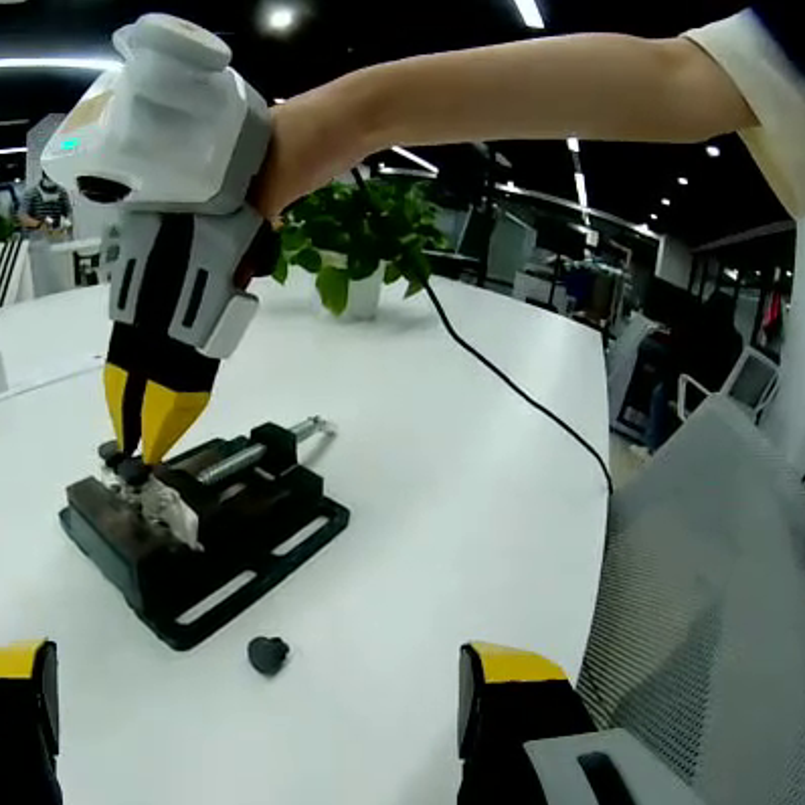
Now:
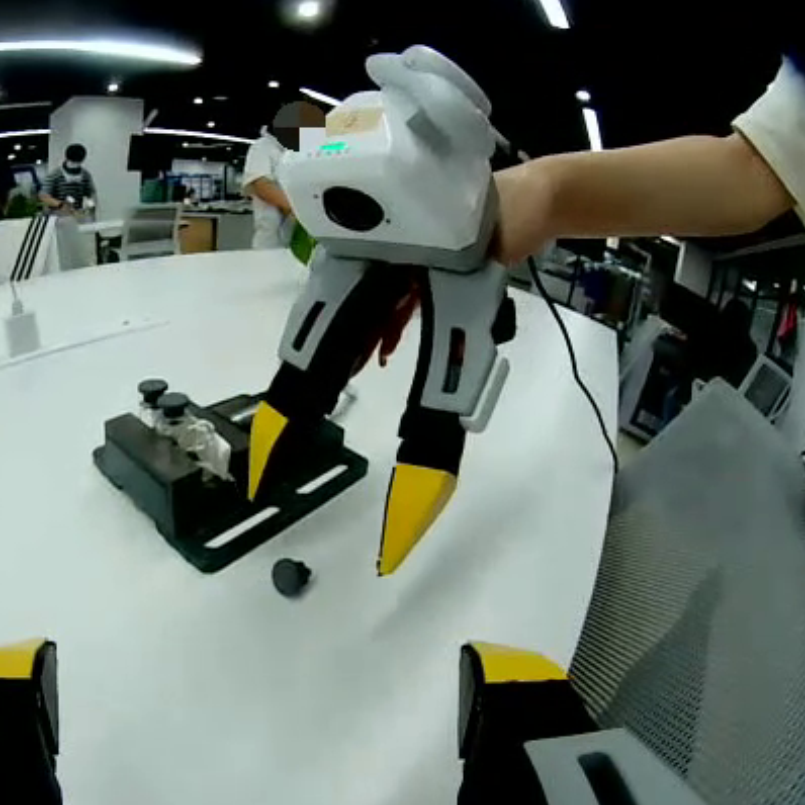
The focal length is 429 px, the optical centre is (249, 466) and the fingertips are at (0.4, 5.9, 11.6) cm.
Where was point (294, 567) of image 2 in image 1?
[270, 644]
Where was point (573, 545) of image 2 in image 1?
[568, 579]
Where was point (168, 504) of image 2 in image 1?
[134, 583]
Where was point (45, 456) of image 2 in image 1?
[11, 511]
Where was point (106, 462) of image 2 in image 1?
[71, 525]
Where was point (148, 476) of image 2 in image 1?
[112, 551]
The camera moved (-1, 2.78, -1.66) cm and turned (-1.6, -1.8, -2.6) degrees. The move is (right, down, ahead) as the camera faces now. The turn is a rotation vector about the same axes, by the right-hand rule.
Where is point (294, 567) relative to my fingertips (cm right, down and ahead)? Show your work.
In image 1: (270, 644)
Lens distortion: too large to triangulate
Depth ≈ 20.4 cm
Right of the camera = (x − centre x) × depth ÷ focal length = (294 − 249) × 20.4 ÷ 429 = 2.1 cm
Down from the camera = (y − centre y) × depth ÷ focal length = (567 − 466) × 20.4 ÷ 429 = 4.8 cm
From the fingertips = (right, down, depth) − fingertips = (2.1, 4.8, 20.4) − (0.4, 5.9, 11.6) = (1.7, -1.1, 8.8) cm
Would closing now pinch that exact spot? no
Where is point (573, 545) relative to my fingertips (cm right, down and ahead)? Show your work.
In image 1: (568, 579)
Lens distortion: too large to triangulate
Depth ≈ 24.1 cm
Right of the camera ≈ 23.4 cm
Down from the camera ≈ 5.7 cm
From the fingertips = (right, down, depth) − fingertips = (23.4, 5.7, 24.1) − (0.4, 5.9, 11.6) = (23.0, -0.2, 12.5) cm
Would closing now pinch that exact spot? no
